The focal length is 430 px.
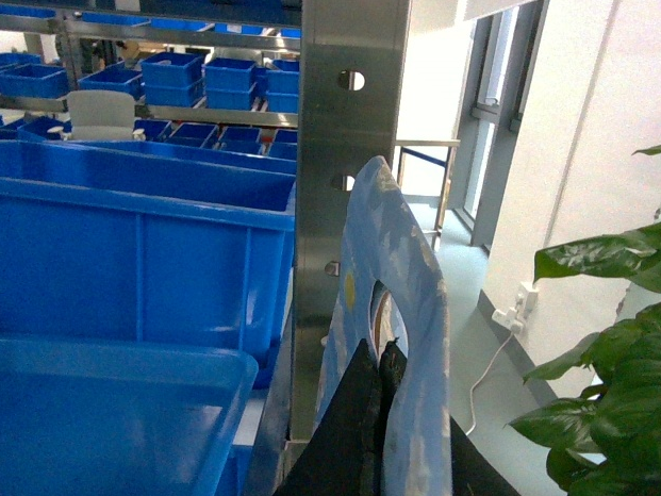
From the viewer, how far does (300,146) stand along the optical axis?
8.77 inches

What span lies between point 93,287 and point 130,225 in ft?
0.248

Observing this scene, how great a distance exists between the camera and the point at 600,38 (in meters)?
1.185

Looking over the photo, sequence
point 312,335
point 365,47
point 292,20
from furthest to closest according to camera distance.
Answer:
point 292,20
point 312,335
point 365,47

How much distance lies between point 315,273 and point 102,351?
0.272 meters

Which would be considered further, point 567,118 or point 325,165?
point 567,118

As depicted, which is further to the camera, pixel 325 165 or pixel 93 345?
pixel 93 345

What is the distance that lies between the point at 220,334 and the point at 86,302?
130mm

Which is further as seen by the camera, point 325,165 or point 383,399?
point 325,165

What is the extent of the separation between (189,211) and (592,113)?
1267 millimetres

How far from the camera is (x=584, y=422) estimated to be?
886mm

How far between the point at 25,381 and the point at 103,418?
0.097 m

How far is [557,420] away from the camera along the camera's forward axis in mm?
907

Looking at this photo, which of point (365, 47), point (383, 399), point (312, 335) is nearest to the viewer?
point (383, 399)

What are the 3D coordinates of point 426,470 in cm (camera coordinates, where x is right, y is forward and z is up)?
(1.4, 6.3, -3.4)

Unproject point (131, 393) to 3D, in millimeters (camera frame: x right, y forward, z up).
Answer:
(-182, 389, -133)

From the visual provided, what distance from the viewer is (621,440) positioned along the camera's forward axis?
2.409ft

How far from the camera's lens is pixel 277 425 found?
0.330m

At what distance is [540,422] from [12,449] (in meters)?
0.949

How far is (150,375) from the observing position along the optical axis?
1.330 feet

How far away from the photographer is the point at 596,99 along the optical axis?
1.206m

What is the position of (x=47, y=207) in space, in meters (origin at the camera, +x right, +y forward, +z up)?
(-0.250, 0.380, 0.036)

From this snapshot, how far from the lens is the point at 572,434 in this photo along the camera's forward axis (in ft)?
2.904
